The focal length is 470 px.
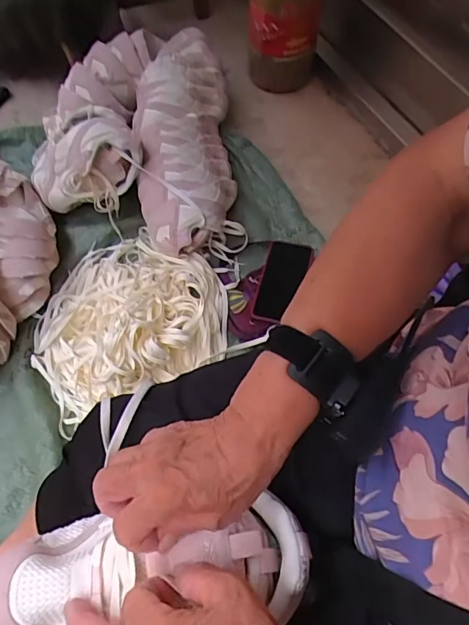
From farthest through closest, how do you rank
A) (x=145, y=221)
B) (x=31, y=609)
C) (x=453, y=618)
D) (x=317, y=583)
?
(x=145, y=221) → (x=317, y=583) → (x=31, y=609) → (x=453, y=618)

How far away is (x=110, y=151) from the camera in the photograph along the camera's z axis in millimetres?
805

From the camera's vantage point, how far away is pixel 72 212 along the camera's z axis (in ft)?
3.117

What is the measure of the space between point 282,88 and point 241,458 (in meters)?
1.094

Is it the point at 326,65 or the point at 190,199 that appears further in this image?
the point at 326,65

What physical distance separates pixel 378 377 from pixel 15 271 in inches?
25.32

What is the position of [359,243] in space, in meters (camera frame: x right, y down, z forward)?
(0.076, -0.042, 0.286)

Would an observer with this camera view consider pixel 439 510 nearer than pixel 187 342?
Yes

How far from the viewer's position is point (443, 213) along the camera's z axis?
28.3 centimetres

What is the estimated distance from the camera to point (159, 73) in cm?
96.1

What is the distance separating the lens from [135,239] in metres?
0.910

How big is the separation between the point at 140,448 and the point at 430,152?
268 millimetres

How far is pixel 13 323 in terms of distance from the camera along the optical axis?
77.8 centimetres

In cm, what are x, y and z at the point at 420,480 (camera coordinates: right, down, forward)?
(11.4, 10.3, 28.9)

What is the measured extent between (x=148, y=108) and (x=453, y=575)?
35.46 inches

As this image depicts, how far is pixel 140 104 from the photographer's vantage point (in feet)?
3.154

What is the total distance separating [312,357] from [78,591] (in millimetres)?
219

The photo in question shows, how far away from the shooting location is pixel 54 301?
2.760ft

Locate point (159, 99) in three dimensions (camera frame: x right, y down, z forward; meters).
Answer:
(-0.144, -0.410, 0.908)

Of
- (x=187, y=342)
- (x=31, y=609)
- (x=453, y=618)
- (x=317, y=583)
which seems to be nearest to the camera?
(x=453, y=618)

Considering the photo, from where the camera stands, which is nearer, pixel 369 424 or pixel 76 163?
pixel 369 424

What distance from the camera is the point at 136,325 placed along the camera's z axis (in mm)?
745

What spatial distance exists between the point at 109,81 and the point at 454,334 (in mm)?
887
